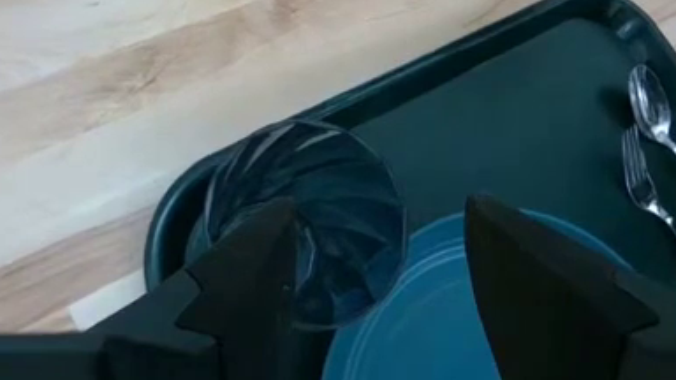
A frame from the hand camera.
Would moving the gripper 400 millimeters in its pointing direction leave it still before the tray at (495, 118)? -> No.
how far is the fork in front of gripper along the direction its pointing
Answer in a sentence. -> Only counting the approach direction, the fork is forward of the fingertip plane by 304 millimeters.
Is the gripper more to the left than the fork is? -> Yes.
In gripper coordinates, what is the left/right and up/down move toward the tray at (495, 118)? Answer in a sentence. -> The in-plane displacement from the gripper axis to the tray at (495, 118) amounts to 115 millimeters right and 89 millimeters down.
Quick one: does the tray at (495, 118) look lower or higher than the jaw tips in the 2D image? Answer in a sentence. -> The tray at (495, 118) is higher in the 2D image.
